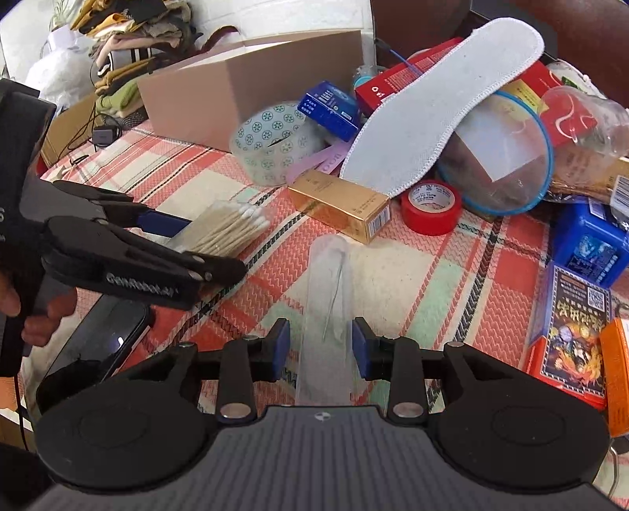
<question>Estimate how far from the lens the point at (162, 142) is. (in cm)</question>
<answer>Around 43.2 cm.</answer>
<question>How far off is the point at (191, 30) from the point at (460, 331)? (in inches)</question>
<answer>Around 32.5 in.</answer>
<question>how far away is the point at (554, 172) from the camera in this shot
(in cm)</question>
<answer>Around 15.7 cm.</answer>
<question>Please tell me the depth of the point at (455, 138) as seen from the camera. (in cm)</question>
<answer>Around 18.9 cm.</answer>
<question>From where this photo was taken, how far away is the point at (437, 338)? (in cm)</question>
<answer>Around 15.3 cm.</answer>
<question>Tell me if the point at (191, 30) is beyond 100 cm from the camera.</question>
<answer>No.</answer>
